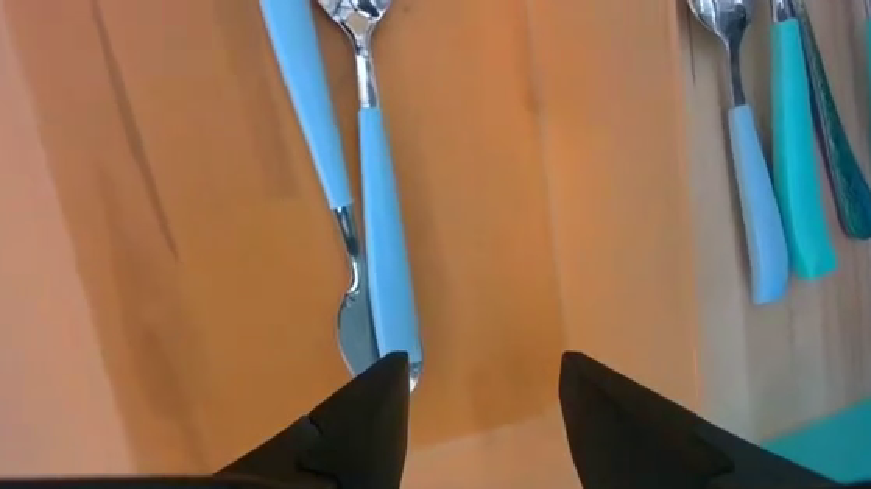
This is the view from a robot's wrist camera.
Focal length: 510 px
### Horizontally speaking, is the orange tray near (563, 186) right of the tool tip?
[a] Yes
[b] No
a

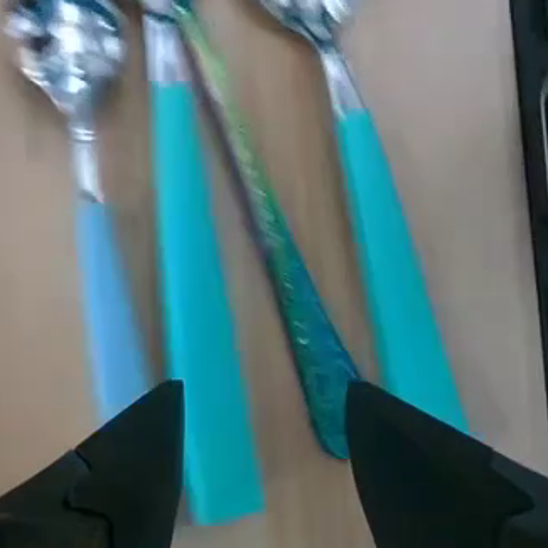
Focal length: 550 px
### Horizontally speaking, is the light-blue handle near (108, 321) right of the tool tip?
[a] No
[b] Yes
a

